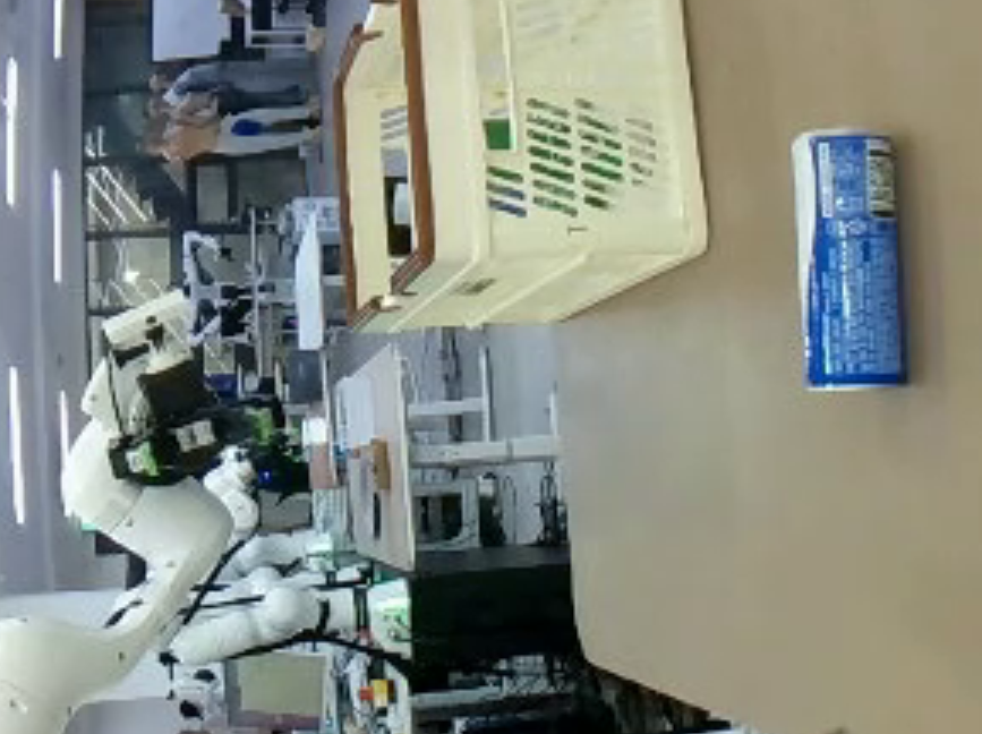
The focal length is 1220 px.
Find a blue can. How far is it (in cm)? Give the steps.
Pixel: (854, 253)
Edges: (843, 130), (857, 388)
Apparent size = √((857 − 843)² + (388 − 130)²) = 258 px
True size ≈ 13.2 cm
Distance = focal length × true size ÷ apparent size = 1220 × 13.2 ÷ 258 = 62.4 cm
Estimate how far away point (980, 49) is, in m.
0.53
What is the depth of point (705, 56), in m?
0.81
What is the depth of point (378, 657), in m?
3.04
